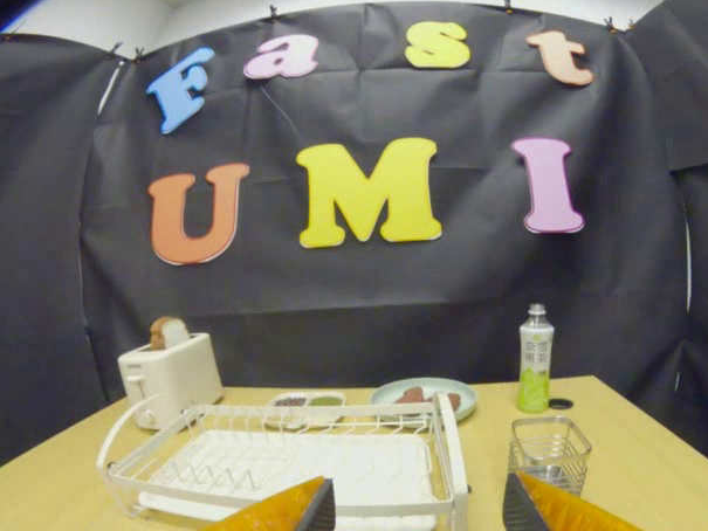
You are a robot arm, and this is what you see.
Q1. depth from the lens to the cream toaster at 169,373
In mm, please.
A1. 561 mm

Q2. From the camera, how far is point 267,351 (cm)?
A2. 89.4 cm

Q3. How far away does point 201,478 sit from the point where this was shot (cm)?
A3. 37.7 cm

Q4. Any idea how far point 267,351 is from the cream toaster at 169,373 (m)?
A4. 0.352 m

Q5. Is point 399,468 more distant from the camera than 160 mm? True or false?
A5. true

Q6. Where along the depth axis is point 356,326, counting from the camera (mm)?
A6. 874 mm

